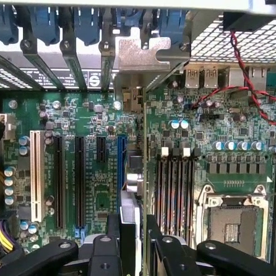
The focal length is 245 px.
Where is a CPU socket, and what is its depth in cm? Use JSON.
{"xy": [233, 225], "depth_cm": 25.0}
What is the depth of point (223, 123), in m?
0.243
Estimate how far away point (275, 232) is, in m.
0.249
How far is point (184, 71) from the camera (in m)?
0.223
